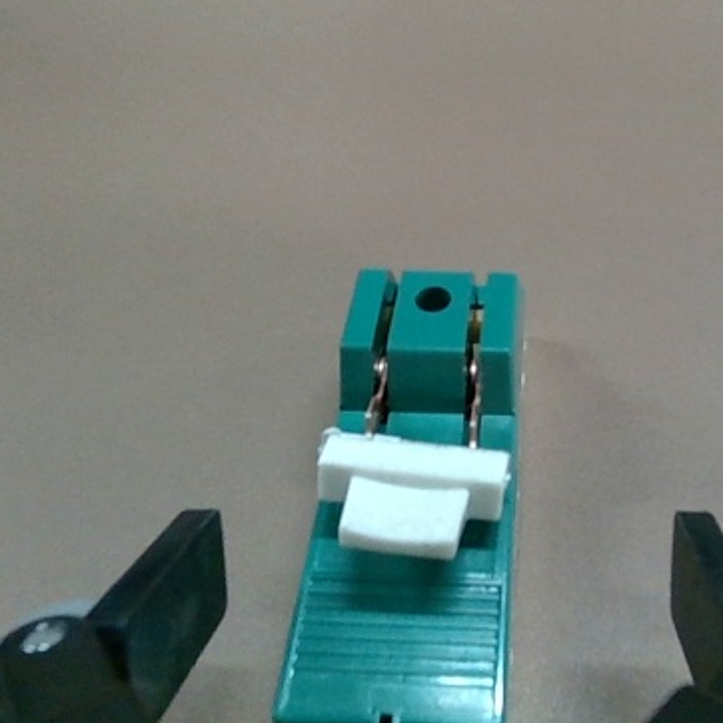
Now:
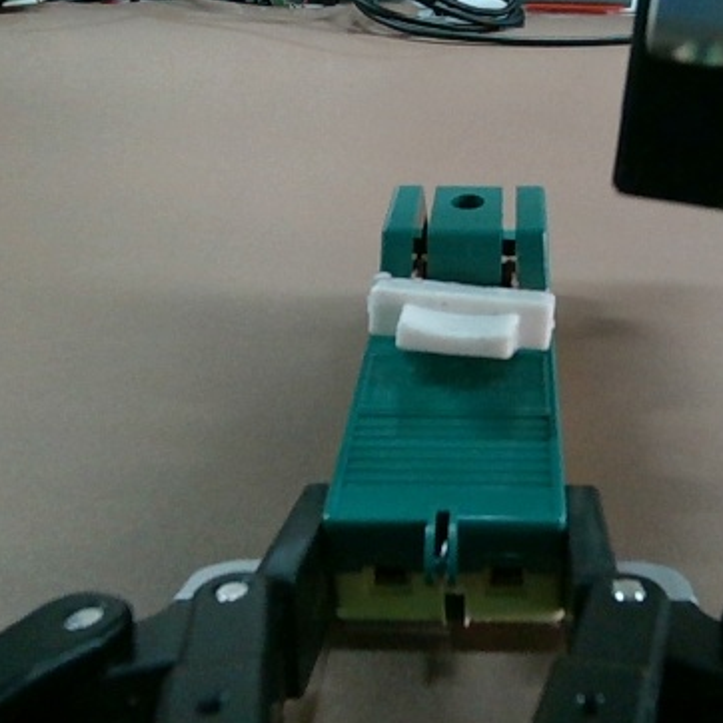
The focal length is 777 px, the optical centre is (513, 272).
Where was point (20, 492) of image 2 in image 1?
[7, 597]
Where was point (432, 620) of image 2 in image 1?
out of view
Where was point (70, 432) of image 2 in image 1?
[53, 520]
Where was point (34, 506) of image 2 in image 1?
[21, 615]
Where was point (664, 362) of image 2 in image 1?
[644, 438]
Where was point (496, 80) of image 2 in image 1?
[501, 8]
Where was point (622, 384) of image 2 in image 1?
[598, 469]
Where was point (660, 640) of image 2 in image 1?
on the gripper
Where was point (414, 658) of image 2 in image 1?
out of view
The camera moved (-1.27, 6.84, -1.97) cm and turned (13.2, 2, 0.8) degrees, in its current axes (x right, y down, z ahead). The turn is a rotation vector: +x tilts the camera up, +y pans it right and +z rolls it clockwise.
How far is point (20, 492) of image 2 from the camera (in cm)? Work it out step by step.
Match in image 1: (7, 597)
Lens distortion: small
Corrected for the turn = (7, 597) rotated by (-13.2, -2, -0.8) degrees = (-102, 856)
Shift in y = 856 - 492 = 364 px
Pixels from centre = 856 - 272 = 584 px
Depth = (focal length * move down - pixels from centre * move ahead) / shift = (777 * 6.84 - 584 * (-1.97)) / 364 = (5314.68 - (-1150.48)) / 364 = 6465.16 / 364 = 17.8 cm
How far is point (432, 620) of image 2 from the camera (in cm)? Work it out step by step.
Match in image 1: out of view, so can't triangulate
Estimated depth ≈ 14.2 cm
